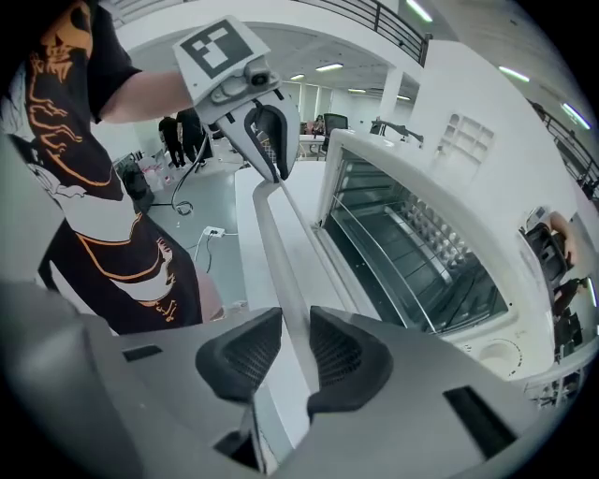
depth of point x=333, y=306: 26.8 cm
point x=237, y=344 range from camera: 5.9 cm
point x=204, y=293 depth value: 31.5 cm
point x=308, y=162 distance from lens: 70.8 cm
3D dist point x=341, y=147 to point x=333, y=306: 30.3 cm
